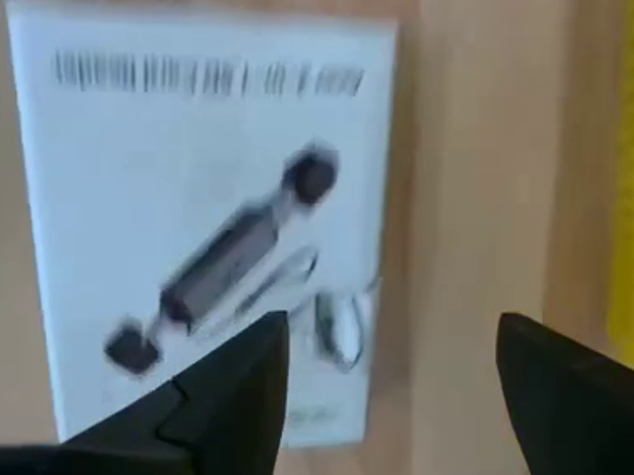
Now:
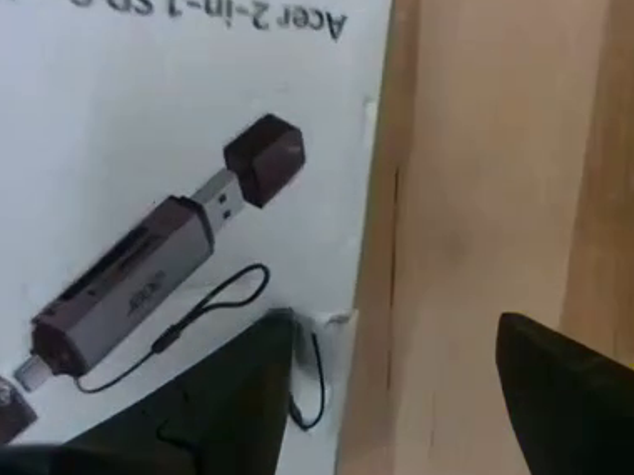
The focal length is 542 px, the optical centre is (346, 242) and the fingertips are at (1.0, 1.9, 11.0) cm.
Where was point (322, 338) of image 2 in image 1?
[359, 300]
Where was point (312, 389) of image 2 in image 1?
[353, 337]
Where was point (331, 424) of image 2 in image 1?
[364, 365]
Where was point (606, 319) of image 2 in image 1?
[585, 279]
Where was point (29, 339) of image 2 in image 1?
[158, 302]
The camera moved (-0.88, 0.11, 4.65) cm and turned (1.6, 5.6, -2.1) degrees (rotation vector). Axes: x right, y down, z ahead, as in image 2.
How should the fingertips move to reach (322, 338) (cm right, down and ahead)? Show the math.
Match in image 1: (359, 300)
Lens distortion: small
With the camera's turn undone = (359, 300) rotated by (-1.6, -5.6, 2.1) degrees = (303, 315)
Disparity in y = 315 - 338 = -23 px
Pixels from centre = 315 - 242 = 73 px
Depth = (focal length * move down - pixels from centre * move ahead) / disparity = (542 * 0.11 - 73 * 4.65) / (-23) = (59.62 - 339.45) / (-23) = -279.83 / (-23) = 12.2 cm
Right of the camera = (x - centre x) * depth / focal length = (322 - 346) * 12.2 / 542 = -0.5 cm
Down from the camera = (y - centre y) * depth / focal length = (338 - 242) * 12.2 / 542 = 2.2 cm
From the fingertips = (right, down, depth) - fingertips = (-0.5, 2.2, 12.2) - (1.0, 1.9, 11.0) = (-1.5, 0.3, 1.2) cm
Would the fingertips close on that exact spot? maybe
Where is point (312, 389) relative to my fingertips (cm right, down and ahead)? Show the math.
Match in image 1: (353, 337)
Lens distortion: small
With the camera's turn undone = (353, 337) rotated by (-1.6, -5.6, 2.1) degrees = (296, 352)
Disparity in y = 352 - 389 = -37 px
Pixels from centre = 352 - 242 = 110 px
Depth = (focal length * move down - pixels from centre * move ahead) / disparity = (542 * 0.11 - 110 * 4.65) / (-37) = (59.62 - 511.5) / (-37) = -451.88 / (-37) = 12.2 cm
Right of the camera = (x - centre x) * depth / focal length = (312 - 346) * 12.2 / 542 = -0.8 cm
Down from the camera = (y - centre y) * depth / focal length = (389 - 242) * 12.2 / 542 = 3.3 cm
From the fingertips = (right, down, depth) - fingertips = (-0.8, 3.3, 12.2) - (1.0, 1.9, 11.0) = (-1.8, 1.4, 1.2) cm
Would the fingertips close on that exact spot? maybe
